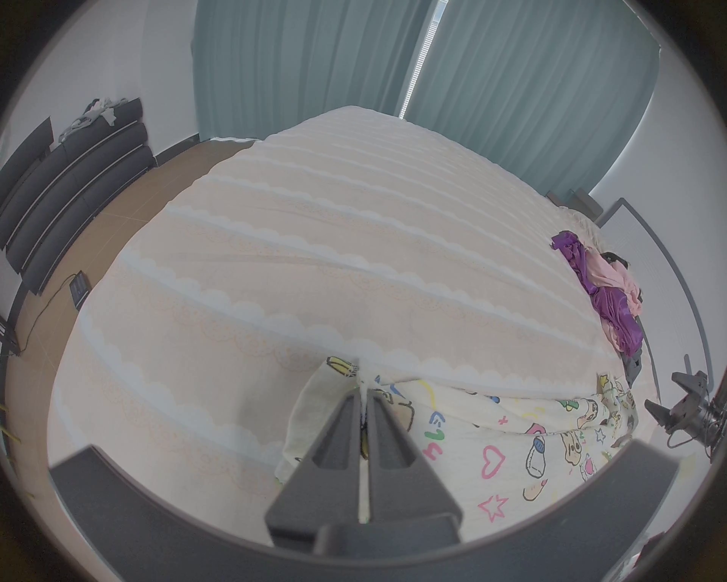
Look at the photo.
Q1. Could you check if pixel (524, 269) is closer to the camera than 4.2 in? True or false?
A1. false

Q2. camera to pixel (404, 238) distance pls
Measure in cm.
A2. 21.5 cm

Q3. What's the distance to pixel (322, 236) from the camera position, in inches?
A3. 7.3 in

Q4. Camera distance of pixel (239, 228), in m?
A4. 0.168 m

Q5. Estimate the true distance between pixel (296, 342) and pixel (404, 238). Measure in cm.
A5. 15.9 cm

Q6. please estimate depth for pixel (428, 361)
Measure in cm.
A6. 14.0 cm

